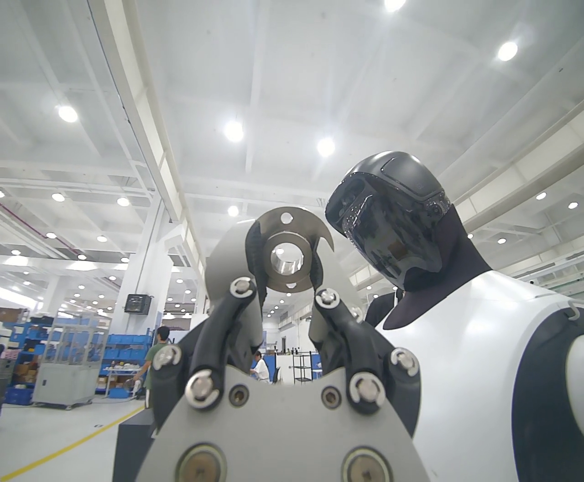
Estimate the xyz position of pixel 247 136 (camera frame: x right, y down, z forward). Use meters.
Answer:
(-0.768, -2.189, 4.394)

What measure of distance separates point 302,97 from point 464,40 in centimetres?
262.2

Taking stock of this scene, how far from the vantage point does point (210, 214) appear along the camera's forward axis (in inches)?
249.24

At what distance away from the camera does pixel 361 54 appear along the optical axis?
10.732ft

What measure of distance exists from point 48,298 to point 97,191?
392.7 cm

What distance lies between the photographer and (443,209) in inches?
12.38

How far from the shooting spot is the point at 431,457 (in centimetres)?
17.8

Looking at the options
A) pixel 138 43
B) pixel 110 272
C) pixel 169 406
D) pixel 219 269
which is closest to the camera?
pixel 169 406

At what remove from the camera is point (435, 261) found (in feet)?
1.024

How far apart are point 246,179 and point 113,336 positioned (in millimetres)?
5110

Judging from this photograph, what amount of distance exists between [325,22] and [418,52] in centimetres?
153.6

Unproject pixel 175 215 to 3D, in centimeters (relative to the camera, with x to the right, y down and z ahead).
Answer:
(-281.0, -73.9, 555.0)

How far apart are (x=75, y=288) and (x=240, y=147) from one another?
22.328ft

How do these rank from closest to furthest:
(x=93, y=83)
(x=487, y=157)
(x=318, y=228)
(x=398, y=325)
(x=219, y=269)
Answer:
(x=219, y=269) < (x=318, y=228) < (x=398, y=325) < (x=93, y=83) < (x=487, y=157)

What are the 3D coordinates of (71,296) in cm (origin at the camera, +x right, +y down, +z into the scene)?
(-658.7, 163.0, 633.9)

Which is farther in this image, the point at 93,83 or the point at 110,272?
the point at 110,272

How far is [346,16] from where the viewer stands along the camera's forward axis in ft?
9.449

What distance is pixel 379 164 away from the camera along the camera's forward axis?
334mm

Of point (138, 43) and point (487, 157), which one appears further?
point (487, 157)

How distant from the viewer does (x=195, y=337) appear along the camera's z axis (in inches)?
3.12

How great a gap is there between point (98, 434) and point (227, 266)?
15.588 ft

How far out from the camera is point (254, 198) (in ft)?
18.901

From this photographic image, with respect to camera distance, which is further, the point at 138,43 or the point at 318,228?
the point at 138,43
